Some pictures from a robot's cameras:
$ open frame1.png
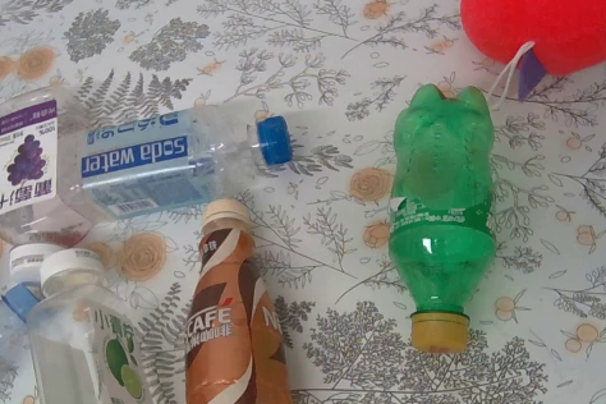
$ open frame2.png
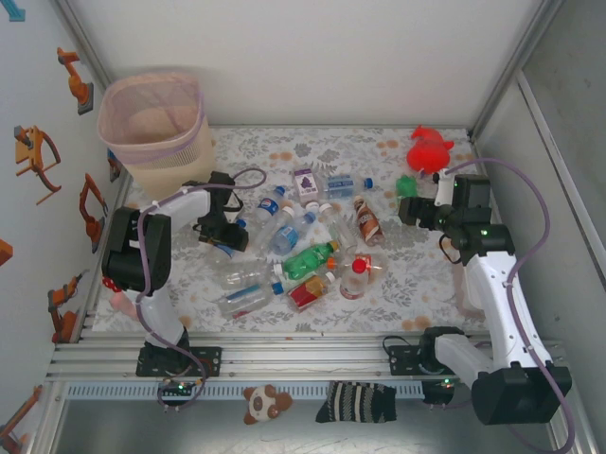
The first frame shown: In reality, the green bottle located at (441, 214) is 5.4 cm wide.
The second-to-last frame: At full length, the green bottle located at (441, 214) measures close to 15.5 cm.
